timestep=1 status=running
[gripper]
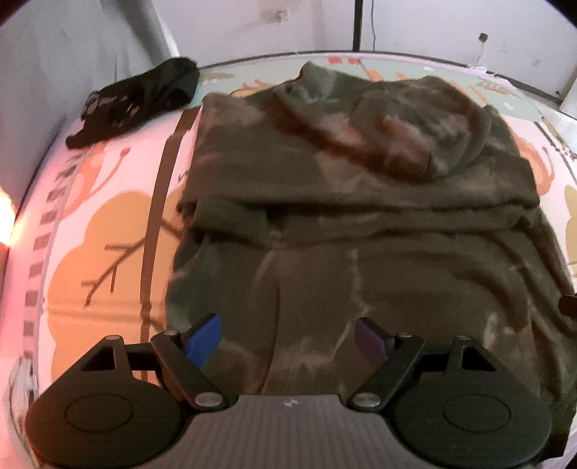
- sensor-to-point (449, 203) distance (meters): 0.269
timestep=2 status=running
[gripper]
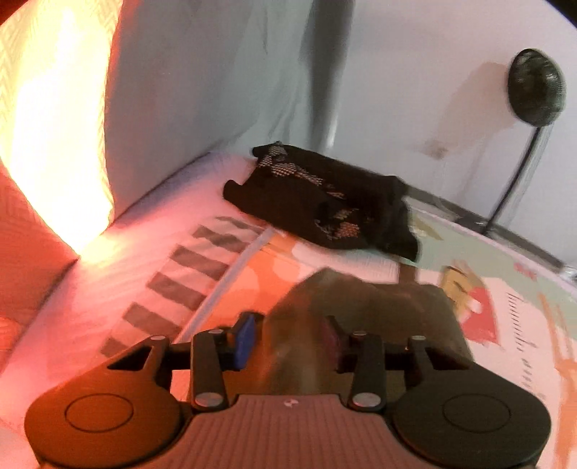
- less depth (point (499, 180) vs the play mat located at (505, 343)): play mat located at (505, 343)
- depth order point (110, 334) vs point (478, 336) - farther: point (478, 336)
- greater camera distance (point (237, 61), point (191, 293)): point (237, 61)
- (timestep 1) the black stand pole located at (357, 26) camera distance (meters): 0.861
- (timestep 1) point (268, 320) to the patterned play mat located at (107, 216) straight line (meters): 0.265
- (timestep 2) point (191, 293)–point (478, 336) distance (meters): 0.384
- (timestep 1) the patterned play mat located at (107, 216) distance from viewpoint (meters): 0.309
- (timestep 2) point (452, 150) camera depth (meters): 1.065
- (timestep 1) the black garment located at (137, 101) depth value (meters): 0.386
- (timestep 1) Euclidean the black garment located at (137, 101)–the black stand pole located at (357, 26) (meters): 1.052
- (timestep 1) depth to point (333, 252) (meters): 0.271
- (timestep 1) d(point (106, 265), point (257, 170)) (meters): 0.223
